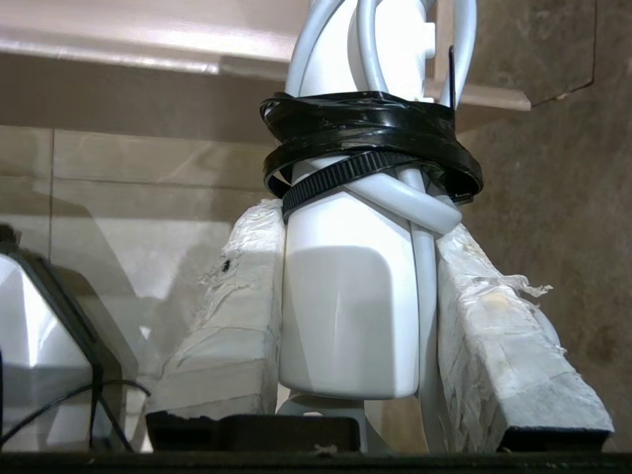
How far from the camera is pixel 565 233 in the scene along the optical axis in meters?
0.379

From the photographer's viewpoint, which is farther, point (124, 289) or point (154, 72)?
point (124, 289)

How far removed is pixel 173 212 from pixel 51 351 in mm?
302

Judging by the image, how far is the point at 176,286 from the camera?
70.8 cm

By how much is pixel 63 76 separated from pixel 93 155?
0.443 m

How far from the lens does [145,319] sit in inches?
27.44

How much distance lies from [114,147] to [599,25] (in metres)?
0.656

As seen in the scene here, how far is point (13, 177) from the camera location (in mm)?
650

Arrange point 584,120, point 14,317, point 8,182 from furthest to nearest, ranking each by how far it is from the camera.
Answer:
point 8,182, point 14,317, point 584,120

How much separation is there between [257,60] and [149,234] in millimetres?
494

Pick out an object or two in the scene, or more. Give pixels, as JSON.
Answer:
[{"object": "black tie", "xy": [368, 141]}]

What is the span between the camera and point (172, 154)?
705mm

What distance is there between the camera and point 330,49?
12.1cm

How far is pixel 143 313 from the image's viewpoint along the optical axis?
696 millimetres

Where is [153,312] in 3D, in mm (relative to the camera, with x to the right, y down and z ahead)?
(-269, 125, 700)

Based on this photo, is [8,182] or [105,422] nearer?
[105,422]

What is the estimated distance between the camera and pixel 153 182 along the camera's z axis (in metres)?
0.698

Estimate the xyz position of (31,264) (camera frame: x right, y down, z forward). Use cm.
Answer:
(-31.6, 3.0, 46.7)
